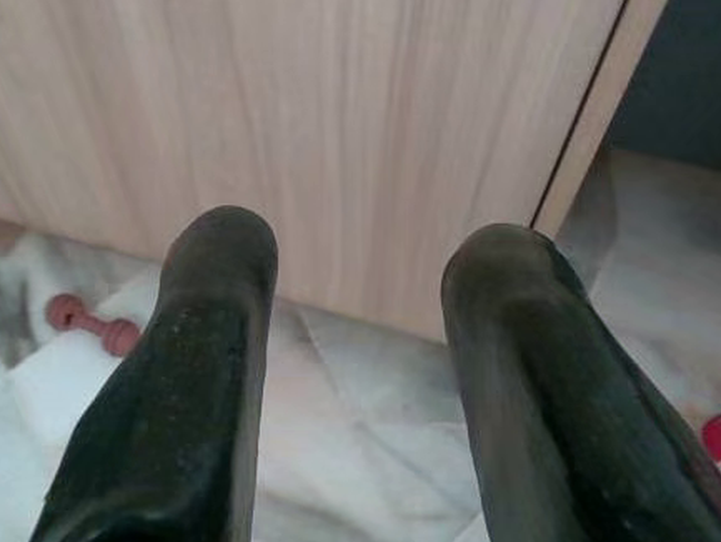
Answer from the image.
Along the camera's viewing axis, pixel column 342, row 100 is 424 mm out.
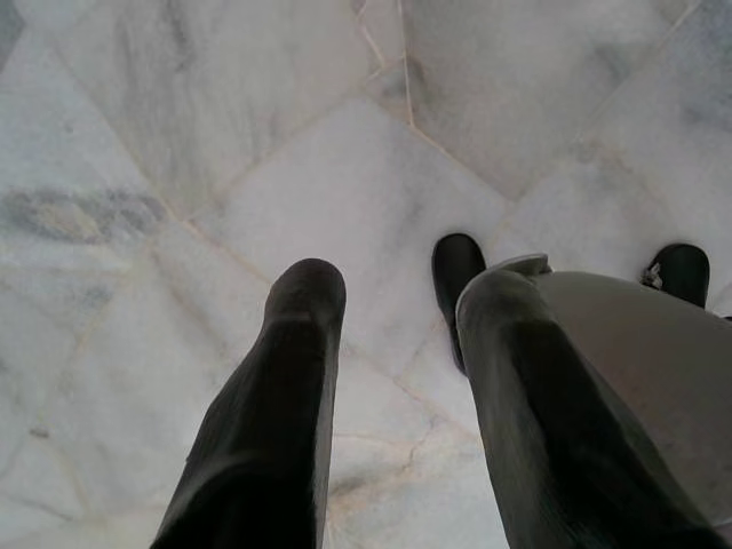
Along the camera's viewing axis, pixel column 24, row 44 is 663 mm out.
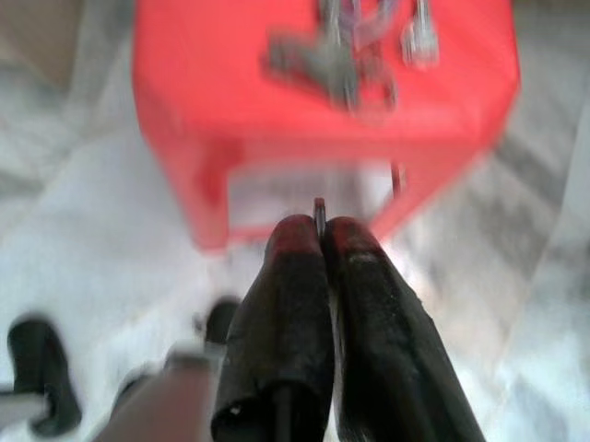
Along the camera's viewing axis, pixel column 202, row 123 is 234 mm out.
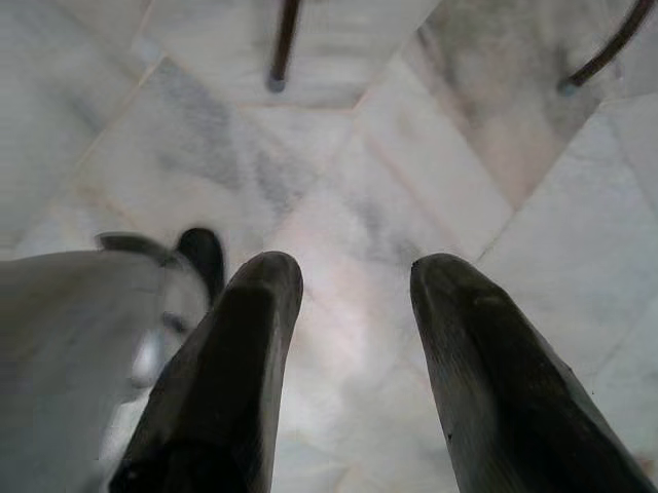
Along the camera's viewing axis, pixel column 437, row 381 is 84 mm out.
